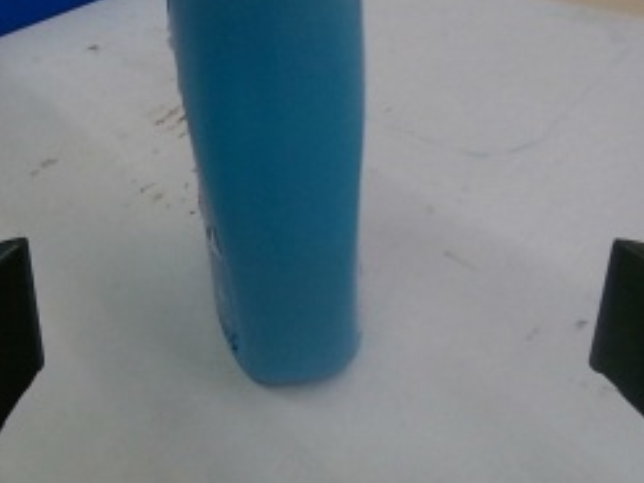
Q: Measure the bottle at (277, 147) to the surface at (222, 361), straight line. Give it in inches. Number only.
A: 3.7
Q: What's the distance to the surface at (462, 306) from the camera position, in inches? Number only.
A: 8.4
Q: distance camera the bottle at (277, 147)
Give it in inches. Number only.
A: 5.1
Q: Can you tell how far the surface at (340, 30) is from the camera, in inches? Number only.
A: 4.8
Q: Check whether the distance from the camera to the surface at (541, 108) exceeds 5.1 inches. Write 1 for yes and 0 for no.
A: 1
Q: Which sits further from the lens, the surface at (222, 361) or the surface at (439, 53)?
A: surface at (439, 53)
